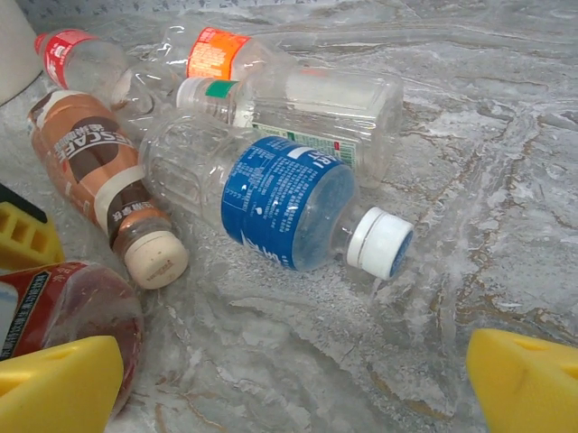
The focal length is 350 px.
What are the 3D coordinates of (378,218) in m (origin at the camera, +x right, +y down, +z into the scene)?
(0.041, 0.001, 0.162)

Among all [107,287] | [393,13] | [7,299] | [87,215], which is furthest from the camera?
[393,13]

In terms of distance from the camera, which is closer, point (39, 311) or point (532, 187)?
point (39, 311)

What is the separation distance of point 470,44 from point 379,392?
0.32m

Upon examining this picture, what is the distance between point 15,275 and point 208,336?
3.60 inches

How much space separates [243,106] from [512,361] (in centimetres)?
21.6

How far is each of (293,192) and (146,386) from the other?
12.3 cm

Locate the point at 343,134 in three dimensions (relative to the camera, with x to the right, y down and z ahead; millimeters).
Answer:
(32, -49, 212)

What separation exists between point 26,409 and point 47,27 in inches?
26.22

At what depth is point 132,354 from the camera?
167mm

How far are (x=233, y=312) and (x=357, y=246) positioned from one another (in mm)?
81

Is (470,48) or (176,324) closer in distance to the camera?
(176,324)

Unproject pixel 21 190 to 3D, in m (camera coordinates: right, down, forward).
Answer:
(-0.225, -0.022, 0.292)

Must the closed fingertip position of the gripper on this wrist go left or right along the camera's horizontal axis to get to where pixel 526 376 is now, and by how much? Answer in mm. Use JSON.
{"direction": "right", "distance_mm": 47}

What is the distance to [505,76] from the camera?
11.38 inches

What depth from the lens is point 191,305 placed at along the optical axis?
0.20 meters

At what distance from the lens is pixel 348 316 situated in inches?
7.23

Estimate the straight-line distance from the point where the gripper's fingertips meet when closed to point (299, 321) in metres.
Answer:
0.10

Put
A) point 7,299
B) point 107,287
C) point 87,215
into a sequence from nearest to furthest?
point 7,299, point 107,287, point 87,215

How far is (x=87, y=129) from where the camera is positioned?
226 millimetres

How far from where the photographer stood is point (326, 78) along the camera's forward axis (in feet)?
0.81

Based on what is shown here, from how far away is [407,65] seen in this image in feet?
1.05

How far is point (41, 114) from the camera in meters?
0.24

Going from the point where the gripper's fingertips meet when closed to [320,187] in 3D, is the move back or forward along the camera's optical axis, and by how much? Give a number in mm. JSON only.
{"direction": "forward", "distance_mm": 68}

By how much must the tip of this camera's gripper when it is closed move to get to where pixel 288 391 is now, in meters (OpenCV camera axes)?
(-0.002, 0.047, 0.072)

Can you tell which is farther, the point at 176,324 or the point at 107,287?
the point at 176,324

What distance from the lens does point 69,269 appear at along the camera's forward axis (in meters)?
0.15
